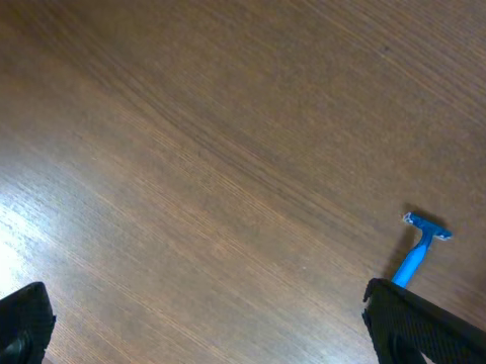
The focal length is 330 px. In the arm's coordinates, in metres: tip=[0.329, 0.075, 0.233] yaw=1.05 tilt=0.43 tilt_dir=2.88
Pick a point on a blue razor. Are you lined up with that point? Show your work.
Blue razor: at (432, 231)
Going straight down, the gripper lands at: (239, 206)
Gap right in the image ≈ 0.183 m
Gap up in the image ≈ -0.020 m
Image right, in the arm's axes = (cos(yaw), sin(yaw)) = (cos(1.05), sin(1.05)) = (0.498, 0.867)
Image up, in the arm's axes = (-sin(yaw), cos(yaw)) = (-0.867, 0.498)
Move = gap right · image right + gap up · image up = 0.183 · (0.498, 0.867) + (-0.020) · (-0.867, 0.498) = (0.108, 0.149) m
Goal = tip + move = (0.329, 0.075) + (0.108, 0.149) = (0.437, 0.224) m
Length of the move = √(0.108² + 0.149²) = 0.184 m
Lined up (within 0.02 m)? 0.184 ≥ 0.02, so no
